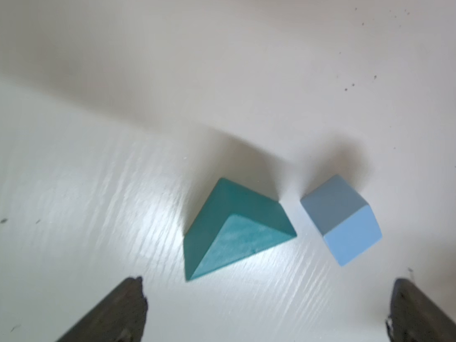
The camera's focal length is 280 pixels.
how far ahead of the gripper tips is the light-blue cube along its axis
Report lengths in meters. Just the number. 0.055
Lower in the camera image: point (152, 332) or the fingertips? point (152, 332)
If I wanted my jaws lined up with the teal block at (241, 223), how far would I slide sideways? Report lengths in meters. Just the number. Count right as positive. -0.012
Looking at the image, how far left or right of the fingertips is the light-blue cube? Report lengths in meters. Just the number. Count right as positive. +0.039
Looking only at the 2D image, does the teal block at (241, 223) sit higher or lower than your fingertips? higher
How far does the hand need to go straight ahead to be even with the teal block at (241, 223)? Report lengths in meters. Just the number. 0.033
